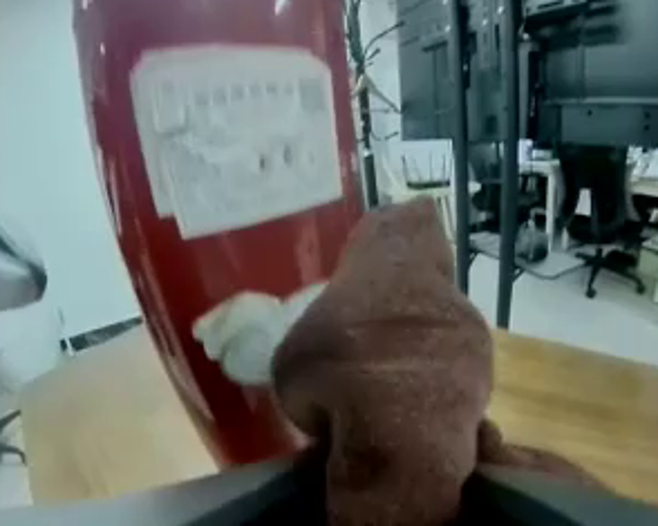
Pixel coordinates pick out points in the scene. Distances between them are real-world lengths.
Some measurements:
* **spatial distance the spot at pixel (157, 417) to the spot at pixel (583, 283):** 95 inches.
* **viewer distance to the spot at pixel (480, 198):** 111 inches.
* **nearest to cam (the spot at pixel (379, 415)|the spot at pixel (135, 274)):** The spot at pixel (379, 415).
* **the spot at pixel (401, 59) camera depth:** 53 inches.
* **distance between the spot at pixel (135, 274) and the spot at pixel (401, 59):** 61 inches.
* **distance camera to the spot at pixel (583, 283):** 74 inches.
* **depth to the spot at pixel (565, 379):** 13 inches.
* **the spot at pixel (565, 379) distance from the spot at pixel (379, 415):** 16 inches.
